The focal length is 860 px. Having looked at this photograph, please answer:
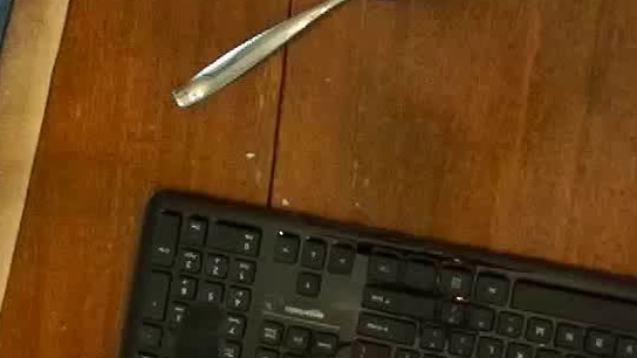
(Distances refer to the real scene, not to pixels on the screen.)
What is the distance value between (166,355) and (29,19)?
0.253 meters

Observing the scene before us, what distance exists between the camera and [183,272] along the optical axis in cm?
58.7

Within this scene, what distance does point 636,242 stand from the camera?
22.30 inches

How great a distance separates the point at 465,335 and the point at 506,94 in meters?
0.160

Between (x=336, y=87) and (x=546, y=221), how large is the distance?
0.165 meters

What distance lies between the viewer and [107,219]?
61.0cm

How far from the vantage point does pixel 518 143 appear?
57.2 cm

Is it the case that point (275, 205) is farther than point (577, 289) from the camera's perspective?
Yes

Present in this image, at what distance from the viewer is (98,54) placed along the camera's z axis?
60.1 cm

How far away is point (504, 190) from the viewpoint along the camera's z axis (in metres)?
0.575

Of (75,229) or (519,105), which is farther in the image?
(75,229)

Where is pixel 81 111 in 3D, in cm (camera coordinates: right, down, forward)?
(-16.8, -4.7, 60.6)

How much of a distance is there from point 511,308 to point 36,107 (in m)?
0.356

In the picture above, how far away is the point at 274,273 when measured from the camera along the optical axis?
1.901 ft

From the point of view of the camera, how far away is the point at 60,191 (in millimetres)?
612

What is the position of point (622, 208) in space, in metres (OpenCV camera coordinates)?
(0.197, 0.020, 0.566)

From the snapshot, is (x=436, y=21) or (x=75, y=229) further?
(x=75, y=229)

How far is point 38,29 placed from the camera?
60.3 cm

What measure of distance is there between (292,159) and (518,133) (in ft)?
0.494

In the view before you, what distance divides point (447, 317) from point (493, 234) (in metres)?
0.064

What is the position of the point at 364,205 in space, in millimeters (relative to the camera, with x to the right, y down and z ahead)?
(31, 19, 587)
